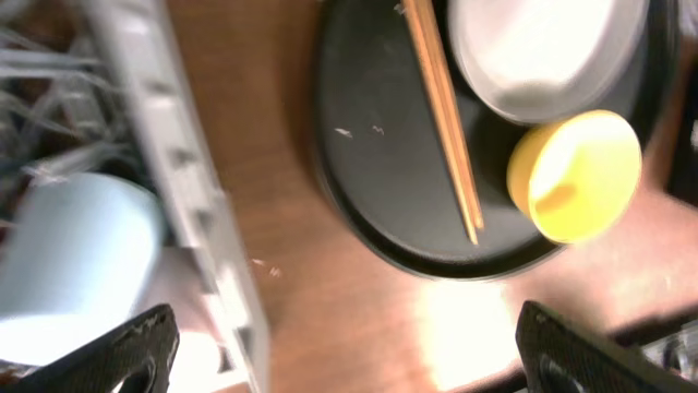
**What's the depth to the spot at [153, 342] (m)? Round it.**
0.08 metres

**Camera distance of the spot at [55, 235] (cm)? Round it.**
18 centimetres

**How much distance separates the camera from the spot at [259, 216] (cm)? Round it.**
30 centimetres

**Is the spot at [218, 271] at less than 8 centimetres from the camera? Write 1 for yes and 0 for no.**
0

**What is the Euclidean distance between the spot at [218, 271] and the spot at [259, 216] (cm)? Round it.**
9 centimetres

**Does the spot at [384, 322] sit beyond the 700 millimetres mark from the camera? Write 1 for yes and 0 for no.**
0

